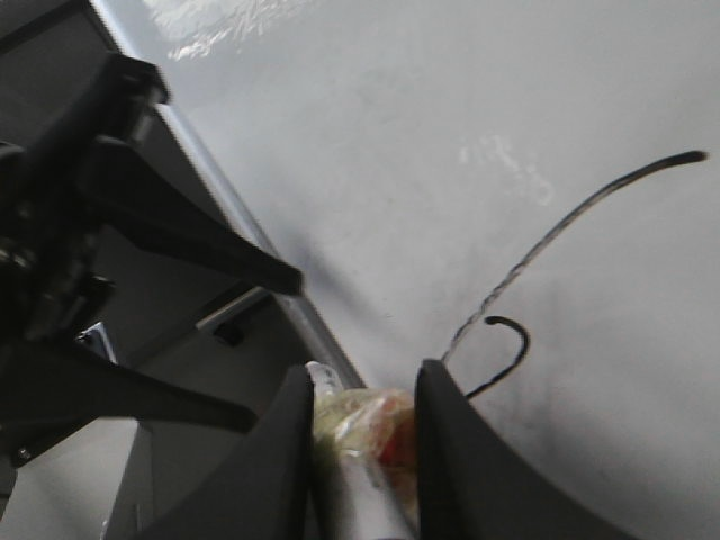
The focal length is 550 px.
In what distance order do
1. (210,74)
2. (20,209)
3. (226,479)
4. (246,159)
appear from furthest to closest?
(210,74)
(246,159)
(20,209)
(226,479)

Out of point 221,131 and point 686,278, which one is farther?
point 221,131

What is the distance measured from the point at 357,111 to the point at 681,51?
0.16m

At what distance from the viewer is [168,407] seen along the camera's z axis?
204mm

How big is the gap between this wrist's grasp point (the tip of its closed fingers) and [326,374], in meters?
0.03

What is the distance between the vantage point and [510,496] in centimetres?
6.7

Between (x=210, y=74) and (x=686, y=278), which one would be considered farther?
(x=210, y=74)

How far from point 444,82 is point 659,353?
0.481 ft

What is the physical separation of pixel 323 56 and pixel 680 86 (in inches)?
7.97

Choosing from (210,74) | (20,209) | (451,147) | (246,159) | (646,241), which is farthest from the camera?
(210,74)

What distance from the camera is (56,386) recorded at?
180 mm

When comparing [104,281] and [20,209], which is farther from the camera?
[104,281]

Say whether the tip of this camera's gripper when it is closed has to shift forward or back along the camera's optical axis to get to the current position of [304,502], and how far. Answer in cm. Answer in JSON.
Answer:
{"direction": "back", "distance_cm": 2.4}

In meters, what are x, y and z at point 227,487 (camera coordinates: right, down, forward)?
(-0.018, 0.029, 0.071)

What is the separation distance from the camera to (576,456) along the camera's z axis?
0.666ft

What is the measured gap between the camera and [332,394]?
0.12m

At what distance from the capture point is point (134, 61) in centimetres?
19.6

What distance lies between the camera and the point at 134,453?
0.42 m

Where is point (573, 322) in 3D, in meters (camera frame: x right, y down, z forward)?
(0.078, 0.024, 0.206)

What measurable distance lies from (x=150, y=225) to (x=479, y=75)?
0.493 ft

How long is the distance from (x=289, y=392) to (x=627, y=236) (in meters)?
0.15

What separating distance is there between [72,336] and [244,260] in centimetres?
6.4

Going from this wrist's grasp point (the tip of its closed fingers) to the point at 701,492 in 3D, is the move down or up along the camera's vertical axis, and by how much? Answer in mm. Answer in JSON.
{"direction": "down", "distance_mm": 42}

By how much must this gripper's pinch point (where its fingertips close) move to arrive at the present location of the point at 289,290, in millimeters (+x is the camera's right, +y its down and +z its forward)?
(-29, -20, 88)

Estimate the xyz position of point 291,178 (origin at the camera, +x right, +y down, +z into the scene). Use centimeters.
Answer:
(-4.5, -5.0, 34.1)

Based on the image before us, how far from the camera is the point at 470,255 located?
0.788 feet

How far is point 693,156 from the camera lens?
0.18m
